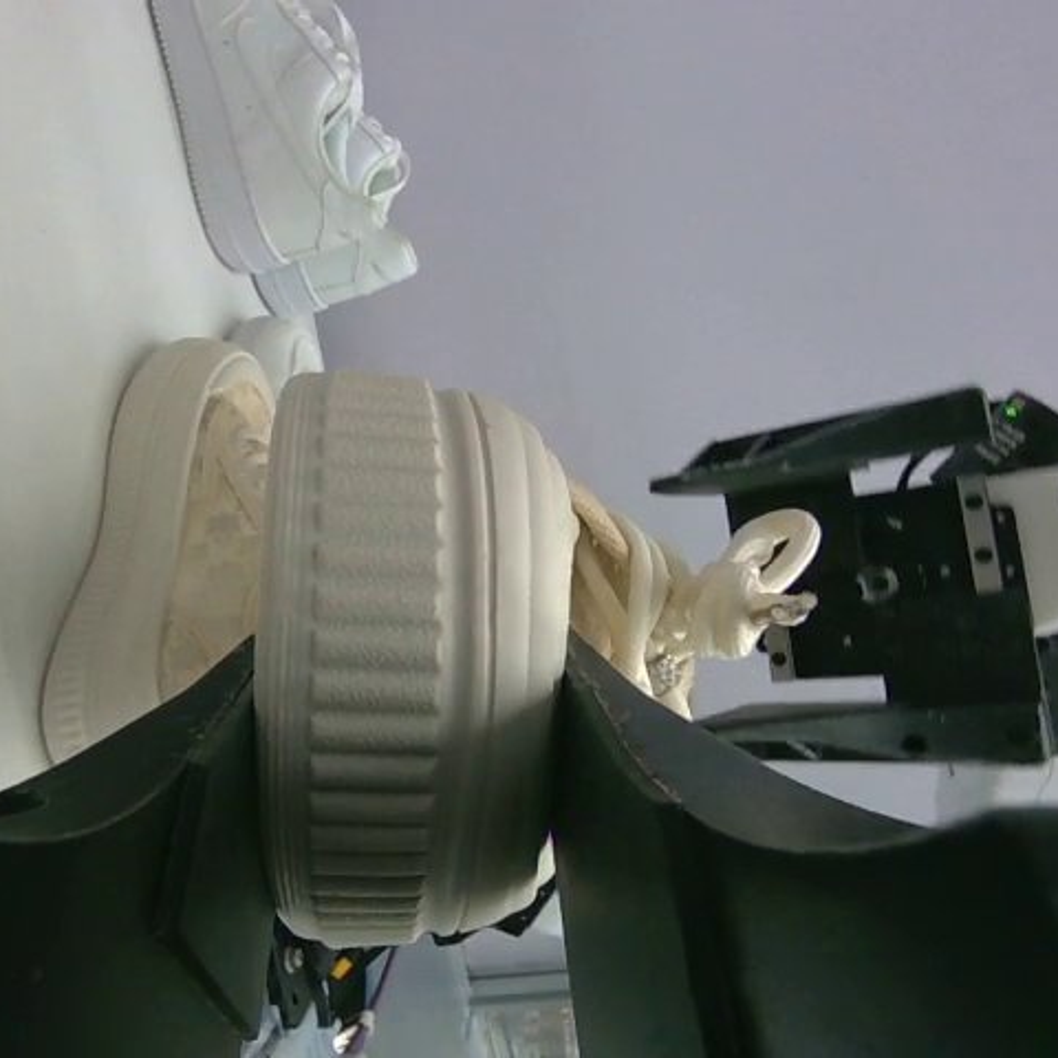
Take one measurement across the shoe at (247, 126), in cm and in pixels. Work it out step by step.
Physical size ~ 12.4 cm
Edges: (185, 142), (363, 99)
Apparent size = sqrt((363 - 185)**2 + (142 - 99)**2) = 183 px
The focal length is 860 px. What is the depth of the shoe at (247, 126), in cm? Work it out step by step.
Distance = focal length * physical size / apparent size = 860 * 12.4 / 183 = 58.3 cm
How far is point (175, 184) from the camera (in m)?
0.527
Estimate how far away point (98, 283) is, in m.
0.416
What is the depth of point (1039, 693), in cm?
29.1
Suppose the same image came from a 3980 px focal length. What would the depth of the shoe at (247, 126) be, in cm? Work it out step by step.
Distance = focal length * physical size / apparent size = 3980 * 12.4 / 183 = 269.7 cm
